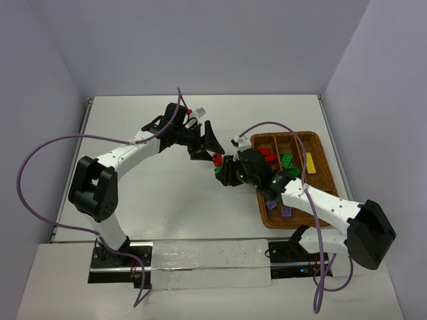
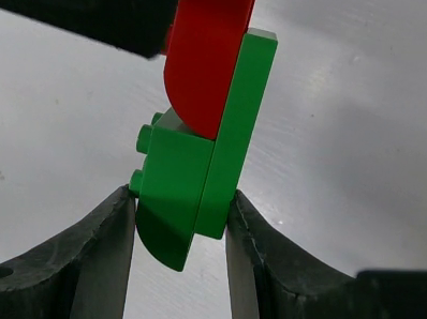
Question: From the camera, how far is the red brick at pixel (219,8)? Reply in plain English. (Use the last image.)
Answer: 3.9 inches from the camera.

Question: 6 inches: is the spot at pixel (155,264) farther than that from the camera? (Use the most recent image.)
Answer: yes

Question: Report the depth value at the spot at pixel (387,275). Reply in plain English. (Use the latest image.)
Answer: Its depth is about 1.4 inches.

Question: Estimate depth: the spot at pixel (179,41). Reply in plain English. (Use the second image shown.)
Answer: Its depth is about 4.1 inches.

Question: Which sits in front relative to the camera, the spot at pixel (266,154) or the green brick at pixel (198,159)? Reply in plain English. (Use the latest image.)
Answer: The green brick at pixel (198,159), it seems.

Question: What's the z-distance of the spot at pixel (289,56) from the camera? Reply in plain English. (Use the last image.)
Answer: 10.0 inches, roughly.

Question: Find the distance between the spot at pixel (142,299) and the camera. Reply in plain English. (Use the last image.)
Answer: The spot at pixel (142,299) sits about 11.4 inches away.

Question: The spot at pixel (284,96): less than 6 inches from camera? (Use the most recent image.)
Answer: no

